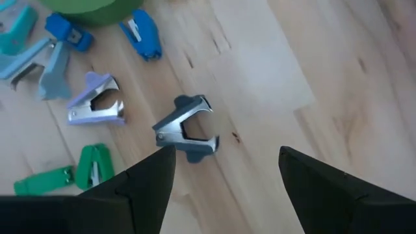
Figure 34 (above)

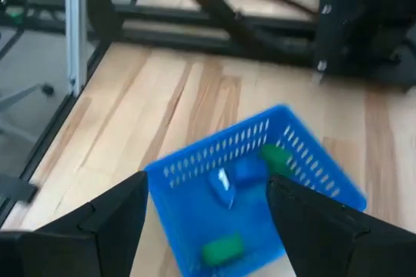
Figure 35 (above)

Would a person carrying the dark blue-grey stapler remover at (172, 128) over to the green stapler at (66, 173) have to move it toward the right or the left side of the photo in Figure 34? left
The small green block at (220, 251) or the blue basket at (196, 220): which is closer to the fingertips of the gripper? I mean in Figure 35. small green block
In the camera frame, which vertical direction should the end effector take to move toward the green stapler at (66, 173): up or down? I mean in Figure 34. down
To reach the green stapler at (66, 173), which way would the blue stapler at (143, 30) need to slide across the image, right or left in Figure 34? left
